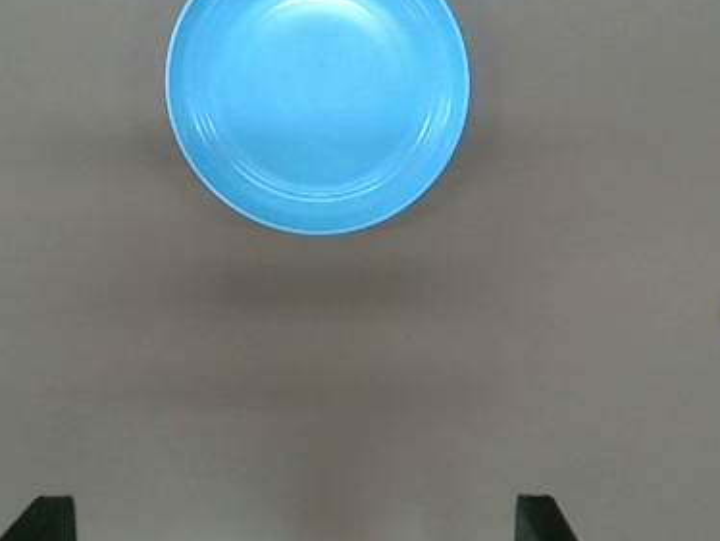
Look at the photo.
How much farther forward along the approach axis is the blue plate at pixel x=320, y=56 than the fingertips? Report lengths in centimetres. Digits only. 34.7
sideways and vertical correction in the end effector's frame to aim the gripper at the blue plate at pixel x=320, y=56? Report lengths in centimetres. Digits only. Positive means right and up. (-0.7, 14.8)
